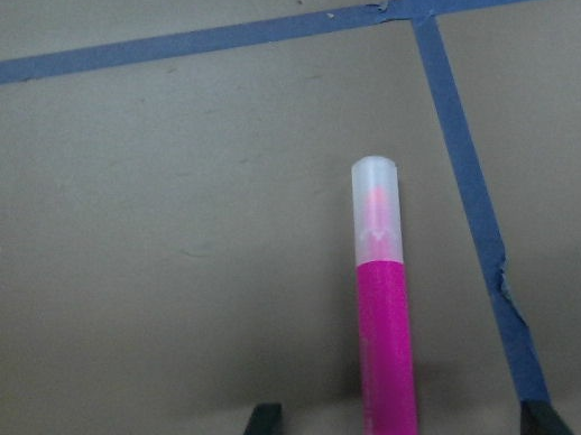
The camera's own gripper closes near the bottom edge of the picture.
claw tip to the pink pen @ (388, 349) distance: 0.025 metres
